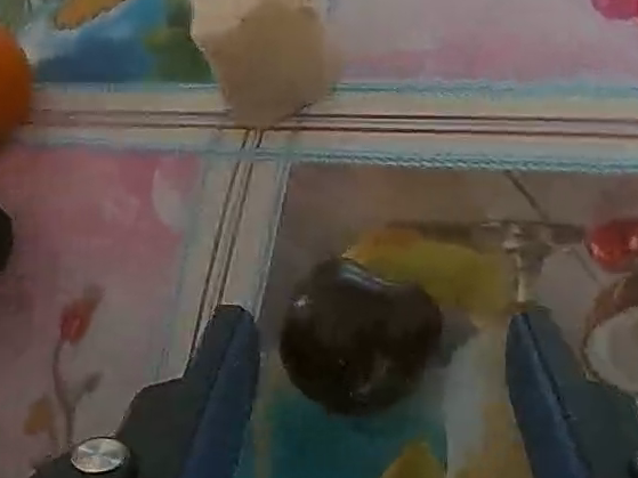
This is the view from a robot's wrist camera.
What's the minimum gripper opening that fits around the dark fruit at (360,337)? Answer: 2.7 centimeters
